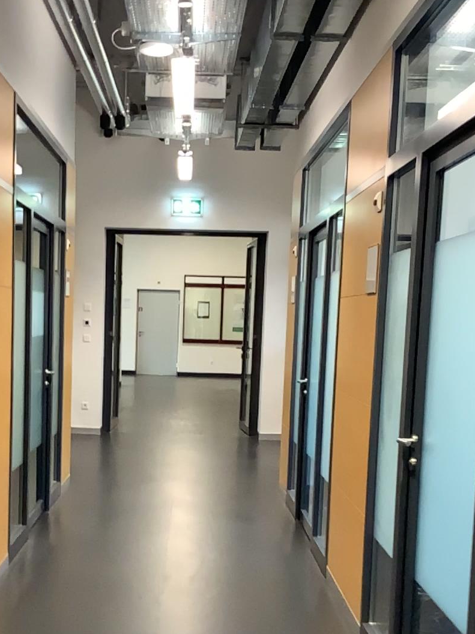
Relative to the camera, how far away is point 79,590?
15.7 feet

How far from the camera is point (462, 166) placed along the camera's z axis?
10.5ft

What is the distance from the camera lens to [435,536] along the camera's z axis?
10.5 ft

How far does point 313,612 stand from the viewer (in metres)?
4.63

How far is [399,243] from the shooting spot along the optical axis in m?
3.93

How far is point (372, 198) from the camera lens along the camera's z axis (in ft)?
14.2

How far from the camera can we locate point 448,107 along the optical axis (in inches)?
129

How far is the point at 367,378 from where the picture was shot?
436cm

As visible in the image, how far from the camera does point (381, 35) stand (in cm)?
429
